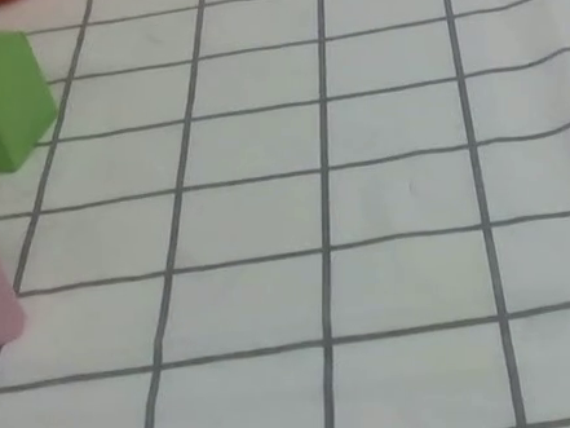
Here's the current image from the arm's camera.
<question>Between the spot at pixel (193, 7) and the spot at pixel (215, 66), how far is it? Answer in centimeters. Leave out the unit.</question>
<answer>5</answer>
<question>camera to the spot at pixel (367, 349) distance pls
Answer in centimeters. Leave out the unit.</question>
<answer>32</answer>
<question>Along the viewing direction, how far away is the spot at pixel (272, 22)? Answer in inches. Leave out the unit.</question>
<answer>18</answer>
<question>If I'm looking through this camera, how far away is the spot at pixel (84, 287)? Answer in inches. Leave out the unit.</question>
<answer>14</answer>
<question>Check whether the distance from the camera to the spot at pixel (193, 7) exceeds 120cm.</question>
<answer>Nope</answer>
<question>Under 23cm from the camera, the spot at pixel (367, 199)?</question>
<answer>Nope</answer>
